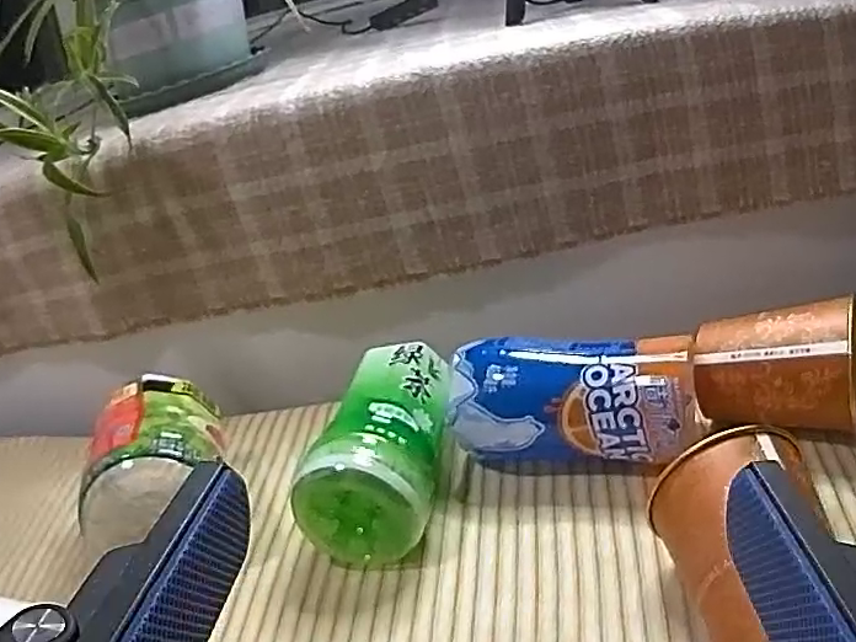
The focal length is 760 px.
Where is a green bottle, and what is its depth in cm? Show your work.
Location: (363, 492)
Edges: (326, 430), (436, 474)
Size in pixels = sqrt((436 - 326)**2 + (474 - 430)**2) = 118 px
Actual size ~ 5.3 cm
Distance from the camera = focal length * actual size / size in pixels = 760 * 5.3 / 118 = 34.1 cm
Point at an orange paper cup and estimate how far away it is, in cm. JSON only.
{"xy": [690, 492], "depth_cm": 26.2}
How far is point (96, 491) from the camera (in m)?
0.301
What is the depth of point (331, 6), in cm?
109.7
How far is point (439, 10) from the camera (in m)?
0.633
